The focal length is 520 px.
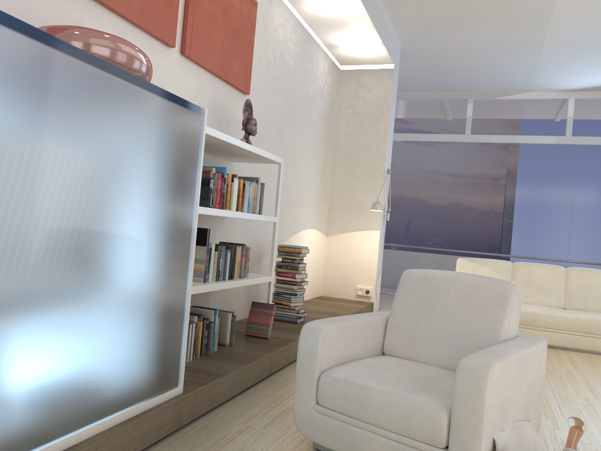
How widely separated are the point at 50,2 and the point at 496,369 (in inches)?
100

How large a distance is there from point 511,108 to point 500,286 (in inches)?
303

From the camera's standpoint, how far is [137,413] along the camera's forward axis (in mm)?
2218

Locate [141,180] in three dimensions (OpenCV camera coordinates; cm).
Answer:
(-65, -18, 213)

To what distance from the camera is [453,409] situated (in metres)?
1.99

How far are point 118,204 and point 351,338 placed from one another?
130cm

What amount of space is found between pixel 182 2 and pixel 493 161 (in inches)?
522

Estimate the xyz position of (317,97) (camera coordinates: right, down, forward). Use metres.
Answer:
(0.20, -1.52, 6.15)

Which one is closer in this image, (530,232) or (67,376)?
(67,376)

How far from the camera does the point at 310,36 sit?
5.76 m

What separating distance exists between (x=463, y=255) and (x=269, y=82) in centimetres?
1129

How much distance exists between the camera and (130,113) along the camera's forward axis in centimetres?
203

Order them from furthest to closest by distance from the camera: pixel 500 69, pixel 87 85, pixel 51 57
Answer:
1. pixel 500 69
2. pixel 87 85
3. pixel 51 57

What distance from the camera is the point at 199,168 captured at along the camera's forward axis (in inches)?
100.0

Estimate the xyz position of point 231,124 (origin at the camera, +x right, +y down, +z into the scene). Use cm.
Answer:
(-56, -82, 422)

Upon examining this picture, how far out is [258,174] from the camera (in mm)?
4773

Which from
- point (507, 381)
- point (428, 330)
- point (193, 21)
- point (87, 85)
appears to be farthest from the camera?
point (193, 21)

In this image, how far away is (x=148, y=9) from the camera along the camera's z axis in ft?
10.1

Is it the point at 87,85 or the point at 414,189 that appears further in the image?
the point at 414,189

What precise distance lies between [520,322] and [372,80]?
347 centimetres

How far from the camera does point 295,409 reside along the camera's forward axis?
247cm

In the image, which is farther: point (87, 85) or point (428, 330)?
point (428, 330)

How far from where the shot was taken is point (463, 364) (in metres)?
1.99
